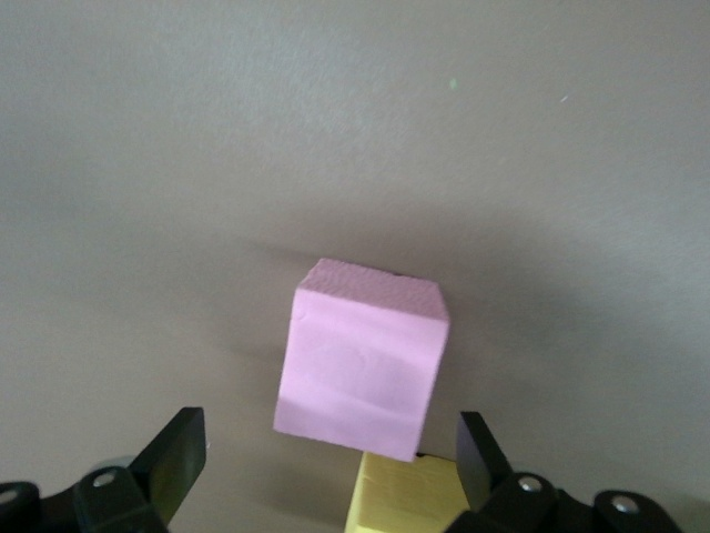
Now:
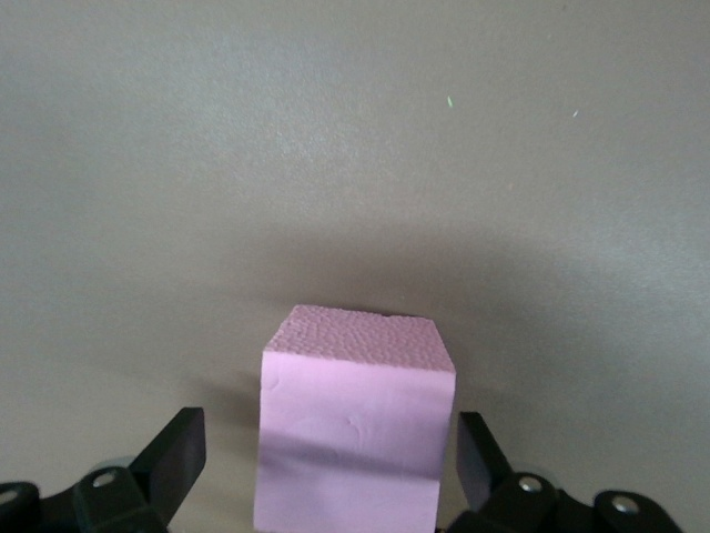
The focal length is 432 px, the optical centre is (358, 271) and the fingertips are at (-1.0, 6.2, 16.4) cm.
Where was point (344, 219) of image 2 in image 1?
[356, 183]
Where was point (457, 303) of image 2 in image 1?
[458, 268]
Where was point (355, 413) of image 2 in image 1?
[364, 346]
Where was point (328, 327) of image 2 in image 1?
[349, 277]
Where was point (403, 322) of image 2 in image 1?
[411, 282]
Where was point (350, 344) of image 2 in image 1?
[365, 292]
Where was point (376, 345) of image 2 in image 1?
[387, 295]
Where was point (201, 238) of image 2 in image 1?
[234, 194]
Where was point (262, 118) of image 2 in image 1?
[289, 91]
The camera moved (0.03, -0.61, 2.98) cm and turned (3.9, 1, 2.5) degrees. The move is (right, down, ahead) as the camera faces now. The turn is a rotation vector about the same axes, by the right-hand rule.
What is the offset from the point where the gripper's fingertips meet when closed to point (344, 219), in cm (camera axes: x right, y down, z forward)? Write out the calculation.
In image 1: (356, 183)
Lens distortion: small
With the camera's turn undone = (356, 183) rotated by (-3.9, -1, -2.5) degrees = (345, 214)
Disparity in y = 214 - 219 = -5 px, too small to triangulate
Depth by eye ≈ 18.2 cm
Right of the camera = (x - centre x) * depth / focal length = (344 - 358) * 18.2 / 432 = -0.6 cm
Down from the camera = (y - centre y) * depth / focal length = (219 - 271) * 18.2 / 432 = -2.2 cm
Offset = (right, down, depth) - fingertips = (-0.6, -2.2, 18.2) - (-1.0, 6.2, 16.4) = (0.4, -8.4, 1.8) cm
If I closed now, would that point be between the fingertips? no
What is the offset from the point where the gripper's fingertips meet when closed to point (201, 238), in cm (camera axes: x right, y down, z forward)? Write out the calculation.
In image 1: (234, 194)
Lens distortion: small
With the camera's turn undone = (234, 194) rotated by (-3.9, -1, -2.5) degrees = (224, 229)
Disparity in x = 224 - 201 = 23 px
Pixels from centre = 224 - 358 = -134 px
Depth = (focal length * move right - pixels from centre * move ahead) / disparity = (432 * 0.03 - (-134) * 2.98) / 23 = (12.96 - (-399.32)) / 23 = 412.28 / 23 = 17.9 cm
Right of the camera = (x - centre x) * depth / focal length = (201 - 358) * 17.9 / 432 = -6.5 cm
Down from the camera = (y - centre y) * depth / focal length = (238 - 271) * 17.9 / 432 = -1.4 cm
Offset = (right, down, depth) - fingertips = (-6.5, -1.4, 17.9) - (-1.0, 6.2, 16.4) = (-5.5, -7.6, 1.5) cm
If I closed now, would that point be between the fingertips? no
